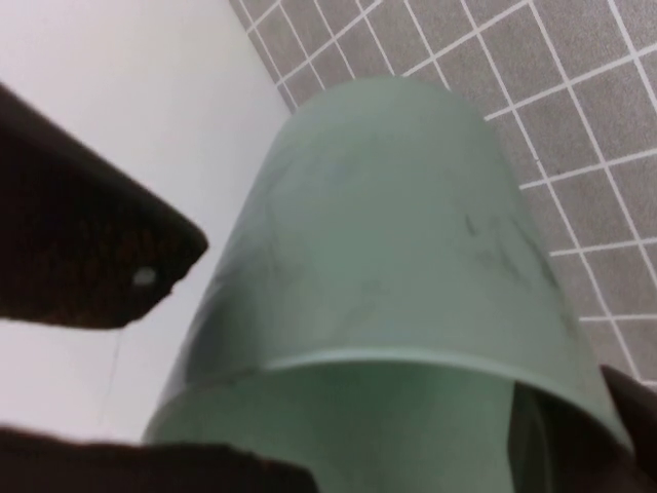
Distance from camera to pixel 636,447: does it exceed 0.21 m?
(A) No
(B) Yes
(A) No
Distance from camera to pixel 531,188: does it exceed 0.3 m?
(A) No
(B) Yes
(B) Yes
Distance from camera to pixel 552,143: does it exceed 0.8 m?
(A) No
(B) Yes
(A) No
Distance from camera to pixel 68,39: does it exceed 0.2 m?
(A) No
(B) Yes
(B) Yes
